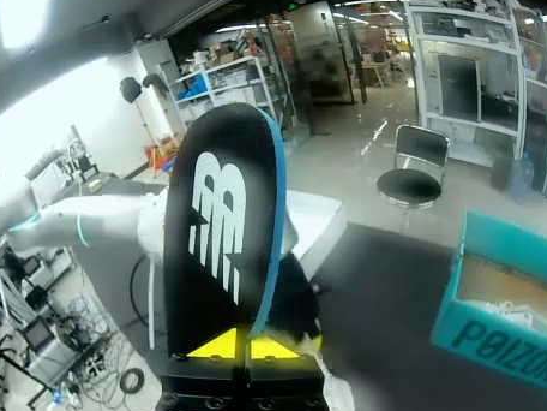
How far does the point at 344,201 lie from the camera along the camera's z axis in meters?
2.235

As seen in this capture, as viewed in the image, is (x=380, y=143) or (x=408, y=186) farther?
(x=380, y=143)

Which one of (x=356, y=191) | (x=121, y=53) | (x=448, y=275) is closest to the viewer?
(x=448, y=275)

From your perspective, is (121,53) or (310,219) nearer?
(310,219)

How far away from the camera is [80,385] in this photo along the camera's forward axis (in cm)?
106.9

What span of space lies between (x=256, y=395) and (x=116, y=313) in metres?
0.843

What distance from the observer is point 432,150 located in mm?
1187

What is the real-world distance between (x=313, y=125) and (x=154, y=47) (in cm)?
358.8

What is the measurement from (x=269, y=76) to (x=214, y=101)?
3.737 ft

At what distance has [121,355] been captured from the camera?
1.291 meters

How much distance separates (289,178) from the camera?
281.8cm

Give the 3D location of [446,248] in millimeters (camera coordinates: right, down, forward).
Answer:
(502, 102, 597)

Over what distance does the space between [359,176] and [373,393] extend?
237.3 centimetres

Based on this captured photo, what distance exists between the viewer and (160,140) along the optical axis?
15.339ft

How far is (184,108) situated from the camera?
463.5cm

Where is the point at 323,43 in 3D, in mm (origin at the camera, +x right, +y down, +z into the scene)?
(1095, -3354, 4413)

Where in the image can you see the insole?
(220,227)

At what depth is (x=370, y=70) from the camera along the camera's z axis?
465.8cm
